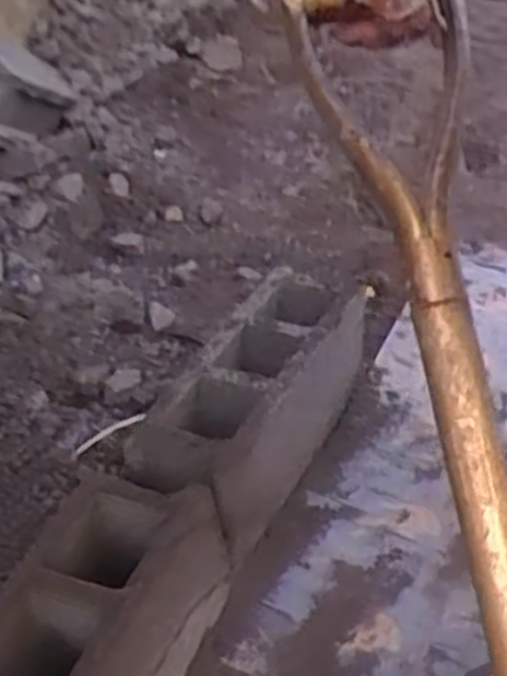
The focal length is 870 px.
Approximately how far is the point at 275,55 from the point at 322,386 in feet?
4.174

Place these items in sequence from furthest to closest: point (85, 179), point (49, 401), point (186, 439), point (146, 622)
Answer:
point (85, 179)
point (49, 401)
point (186, 439)
point (146, 622)

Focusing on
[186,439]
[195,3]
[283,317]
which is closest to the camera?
[186,439]

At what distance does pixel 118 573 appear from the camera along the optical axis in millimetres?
813

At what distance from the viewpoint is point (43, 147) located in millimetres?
1660

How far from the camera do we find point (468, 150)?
1.954 meters

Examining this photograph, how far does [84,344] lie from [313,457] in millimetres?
443

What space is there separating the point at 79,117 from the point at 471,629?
1240 mm

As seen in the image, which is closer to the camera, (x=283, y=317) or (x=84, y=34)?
(x=283, y=317)

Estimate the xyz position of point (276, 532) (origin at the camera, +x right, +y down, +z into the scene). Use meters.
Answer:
(0.025, 0.216, 0.954)

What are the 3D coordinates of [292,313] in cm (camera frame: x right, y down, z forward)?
(4.8, -2.8, 106.3)

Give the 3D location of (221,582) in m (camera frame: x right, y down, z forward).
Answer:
(-0.033, 0.244, 0.852)

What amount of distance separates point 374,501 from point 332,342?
0.640 ft

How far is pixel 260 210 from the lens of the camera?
5.490 feet

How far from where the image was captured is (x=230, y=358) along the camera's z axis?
0.987 m

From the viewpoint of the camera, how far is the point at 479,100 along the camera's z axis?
208.4 cm

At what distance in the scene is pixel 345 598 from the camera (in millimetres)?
905

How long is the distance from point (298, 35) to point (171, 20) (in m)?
1.526

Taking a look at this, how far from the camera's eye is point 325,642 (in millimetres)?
860

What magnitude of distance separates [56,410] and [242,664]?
46.4 cm

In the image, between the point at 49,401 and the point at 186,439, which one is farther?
the point at 49,401

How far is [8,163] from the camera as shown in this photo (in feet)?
5.280

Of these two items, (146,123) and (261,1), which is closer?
(146,123)
